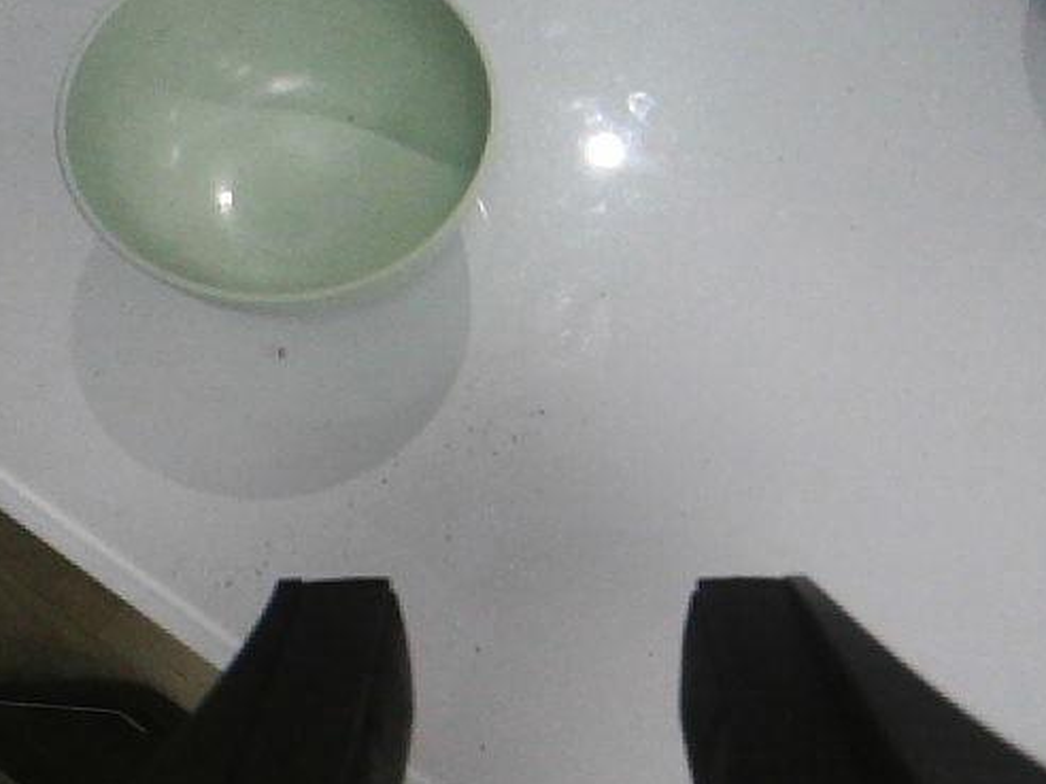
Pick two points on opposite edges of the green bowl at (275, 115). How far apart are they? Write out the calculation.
Real size ≈ 12.7 cm
Edge pixels: (95, 30), (458, 211)
Apparent size = √((458 - 95)² + (211 - 30)²) = 406 px
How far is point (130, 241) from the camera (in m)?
0.324
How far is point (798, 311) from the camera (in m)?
0.375
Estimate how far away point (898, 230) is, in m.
0.388
